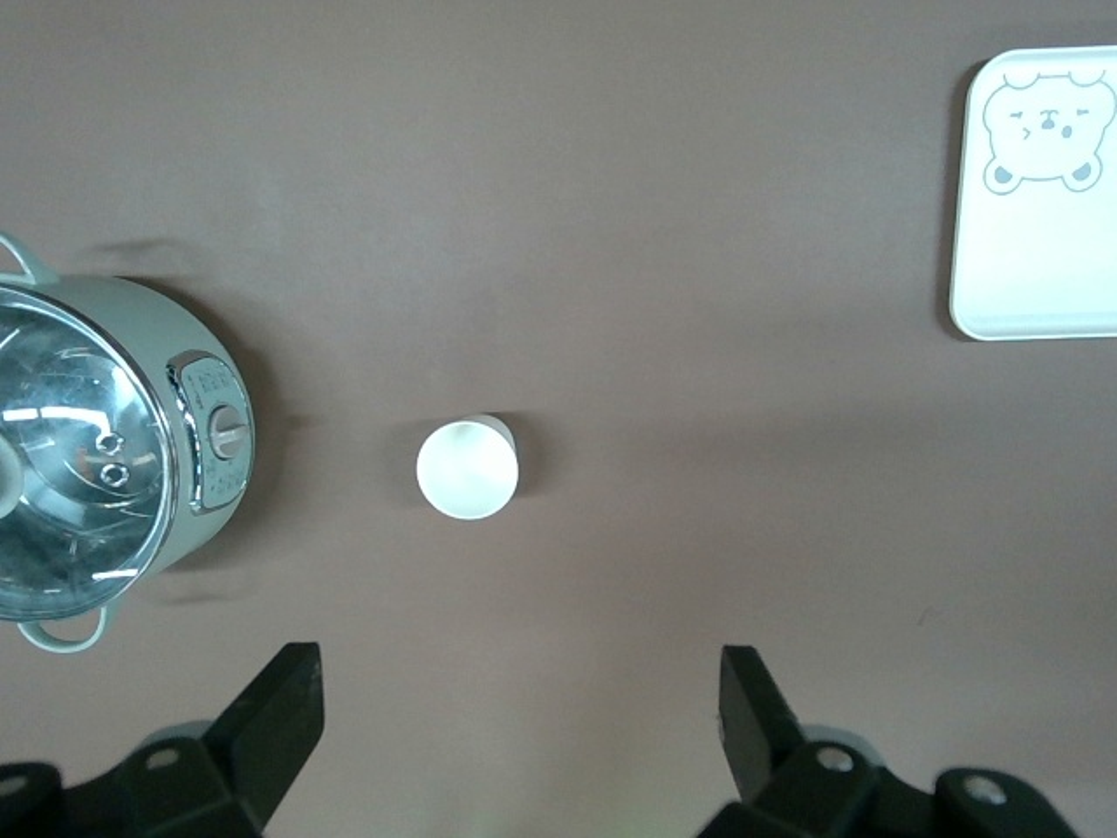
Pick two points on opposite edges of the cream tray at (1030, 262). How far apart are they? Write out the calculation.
Real size ≈ 22.4 cm
Edges: (1033, 49), (1033, 339)
Size in the image = 339 - 49 = 290 px
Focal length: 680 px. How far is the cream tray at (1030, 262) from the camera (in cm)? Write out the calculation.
Depth = focal length × real size / size in the image = 680 × 22.4 / 290 = 52.5 cm
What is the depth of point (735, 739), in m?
0.138
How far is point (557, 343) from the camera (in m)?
0.576
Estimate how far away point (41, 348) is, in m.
0.520
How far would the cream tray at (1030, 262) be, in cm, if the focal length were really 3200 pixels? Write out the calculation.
Depth = focal length × real size / size in the image = 3200 × 22.4 / 290 = 247.2 cm
